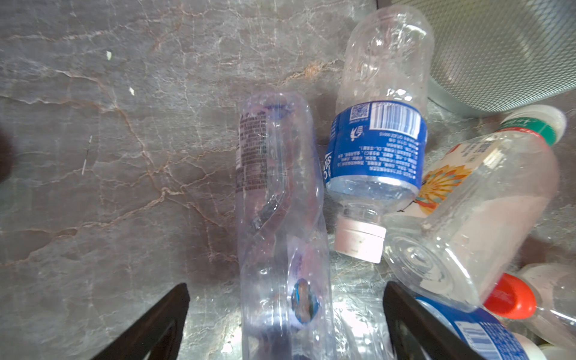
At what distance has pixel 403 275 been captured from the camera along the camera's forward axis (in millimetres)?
155

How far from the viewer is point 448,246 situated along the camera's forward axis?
0.367 feet

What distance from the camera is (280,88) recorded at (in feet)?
0.568

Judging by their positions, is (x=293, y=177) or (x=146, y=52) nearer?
(x=293, y=177)

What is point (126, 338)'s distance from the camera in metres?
0.064

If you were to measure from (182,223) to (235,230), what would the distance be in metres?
0.037

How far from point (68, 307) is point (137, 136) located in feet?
0.351

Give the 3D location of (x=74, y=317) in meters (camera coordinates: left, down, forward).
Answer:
(0.129, 0.079, 0.123)

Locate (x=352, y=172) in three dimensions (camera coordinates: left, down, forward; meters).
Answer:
(-0.040, -0.003, 0.121)

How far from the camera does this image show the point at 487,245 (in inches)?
4.67

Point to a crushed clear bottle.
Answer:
(280, 218)

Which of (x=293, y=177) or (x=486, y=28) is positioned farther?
(x=486, y=28)

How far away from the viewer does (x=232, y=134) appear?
0.159m

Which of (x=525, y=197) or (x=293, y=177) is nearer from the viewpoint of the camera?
(x=293, y=177)

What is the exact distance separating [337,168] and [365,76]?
6.4cm

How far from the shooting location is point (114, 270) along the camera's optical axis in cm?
13.0

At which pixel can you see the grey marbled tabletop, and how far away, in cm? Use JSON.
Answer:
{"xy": [109, 156], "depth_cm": 13.8}

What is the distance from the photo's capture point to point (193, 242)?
14.3 centimetres

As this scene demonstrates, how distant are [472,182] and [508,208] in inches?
1.08
